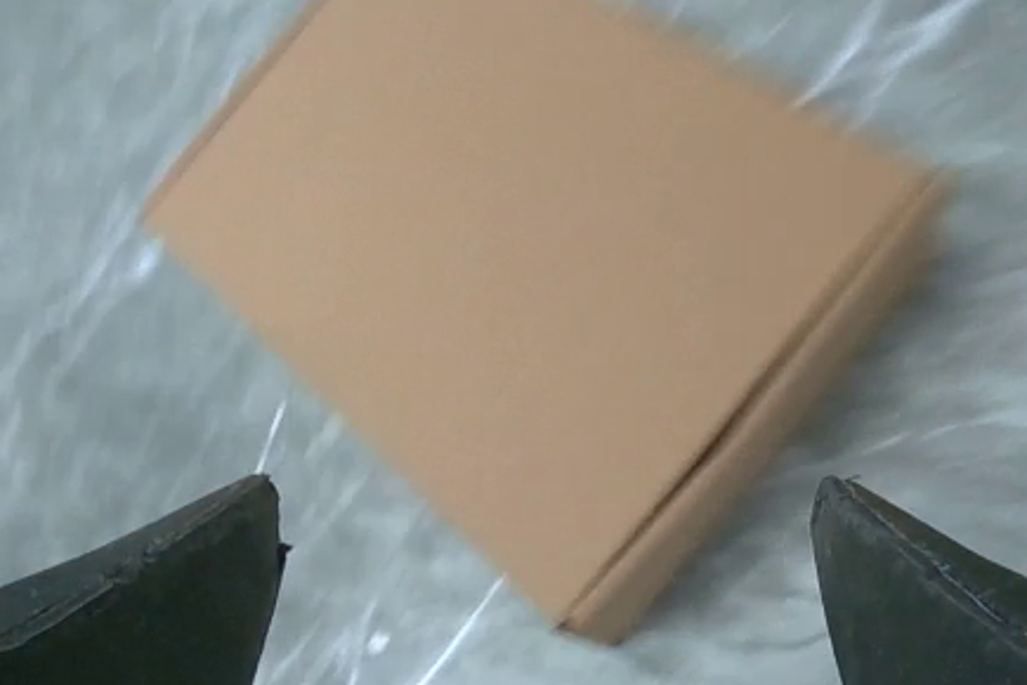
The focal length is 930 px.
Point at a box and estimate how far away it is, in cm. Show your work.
Position in the image: (572, 265)
Edges: (368, 441), (690, 43)
Apparent size = √((690 − 368)² + (441 − 43)²) = 512 px
Real size ≈ 17.9 cm
Depth = focal length × real size ÷ apparent size = 930 × 17.9 ÷ 512 = 32.5 cm
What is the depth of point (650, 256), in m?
0.307
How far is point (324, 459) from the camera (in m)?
0.398
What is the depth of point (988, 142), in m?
0.346
